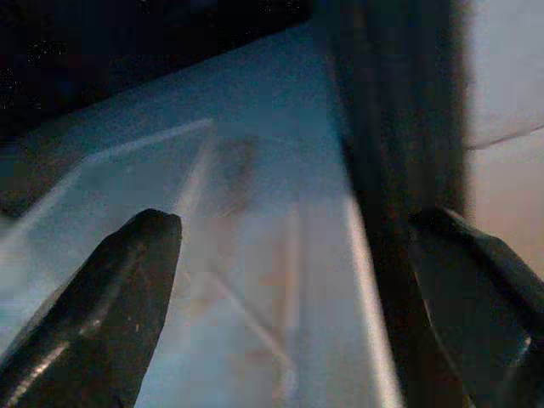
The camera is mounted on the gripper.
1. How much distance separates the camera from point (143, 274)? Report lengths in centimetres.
Approximately 7.0 cm.
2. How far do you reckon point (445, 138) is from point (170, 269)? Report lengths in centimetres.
I get 13.8 cm.
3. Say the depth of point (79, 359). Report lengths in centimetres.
Estimated at 5.4 cm.
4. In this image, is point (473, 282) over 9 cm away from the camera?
No
